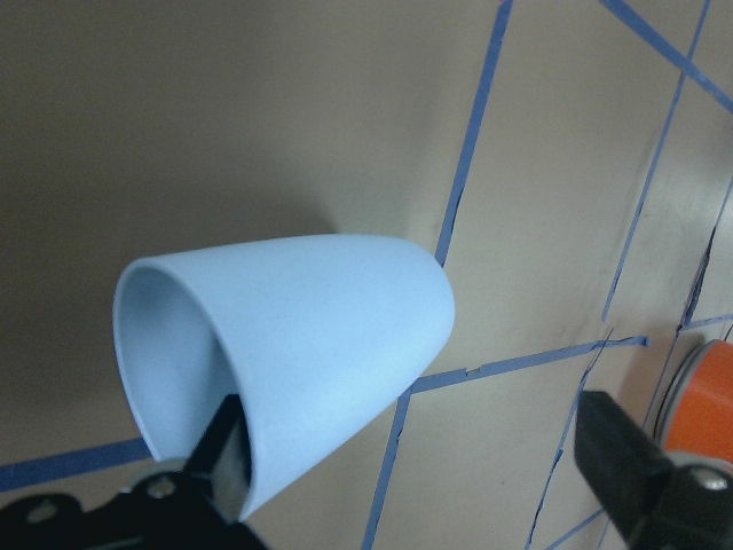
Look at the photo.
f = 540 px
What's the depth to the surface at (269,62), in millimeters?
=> 186 mm
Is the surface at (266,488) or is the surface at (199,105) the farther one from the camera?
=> the surface at (199,105)
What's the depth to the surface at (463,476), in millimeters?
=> 380 mm
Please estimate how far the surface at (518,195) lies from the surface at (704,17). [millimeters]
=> 250 mm
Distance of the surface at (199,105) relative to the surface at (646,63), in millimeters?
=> 328 mm
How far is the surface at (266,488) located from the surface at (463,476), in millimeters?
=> 274 mm
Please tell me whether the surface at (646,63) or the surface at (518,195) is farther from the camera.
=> the surface at (646,63)
